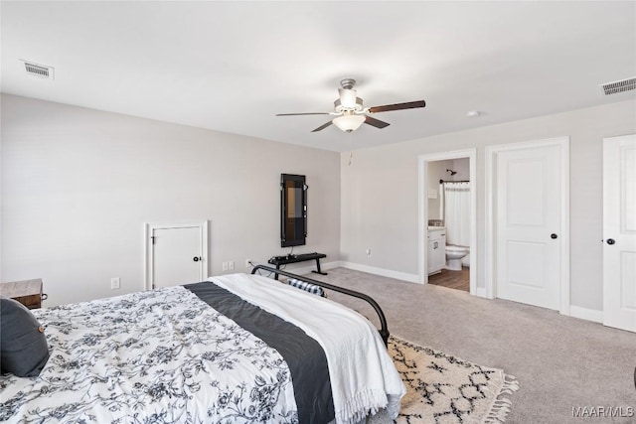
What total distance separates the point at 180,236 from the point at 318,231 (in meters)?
2.60

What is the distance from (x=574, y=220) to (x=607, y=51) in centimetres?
208

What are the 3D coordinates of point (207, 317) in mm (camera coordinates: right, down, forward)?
(-695, 661, 1870)

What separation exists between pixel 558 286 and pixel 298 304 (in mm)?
3520

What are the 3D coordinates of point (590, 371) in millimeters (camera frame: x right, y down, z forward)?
(2129, 1249, 2328)

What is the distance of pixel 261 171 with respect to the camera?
4.96m

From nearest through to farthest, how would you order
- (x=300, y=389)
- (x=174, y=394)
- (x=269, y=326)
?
(x=174, y=394) < (x=300, y=389) < (x=269, y=326)

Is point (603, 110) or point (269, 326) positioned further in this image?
point (603, 110)

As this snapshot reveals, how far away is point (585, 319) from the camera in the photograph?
341 cm

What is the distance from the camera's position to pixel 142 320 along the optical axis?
184 cm

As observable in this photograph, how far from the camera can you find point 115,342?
1.53 metres

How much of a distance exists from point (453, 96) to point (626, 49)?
1.23 metres

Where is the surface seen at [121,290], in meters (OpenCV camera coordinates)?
(-2.41, 0.96, 3.66)

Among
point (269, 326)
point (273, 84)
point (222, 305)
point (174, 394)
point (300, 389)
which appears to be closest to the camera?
point (174, 394)

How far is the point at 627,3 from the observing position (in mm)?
1667

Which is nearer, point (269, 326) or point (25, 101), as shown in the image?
point (269, 326)

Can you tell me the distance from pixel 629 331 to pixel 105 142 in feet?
20.1

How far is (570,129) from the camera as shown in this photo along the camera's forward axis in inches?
138

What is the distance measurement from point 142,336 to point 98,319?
1.55 ft

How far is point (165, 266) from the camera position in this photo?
157 inches

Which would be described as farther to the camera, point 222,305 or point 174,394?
point 222,305

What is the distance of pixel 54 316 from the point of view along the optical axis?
1.87 metres

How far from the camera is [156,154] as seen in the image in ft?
12.8
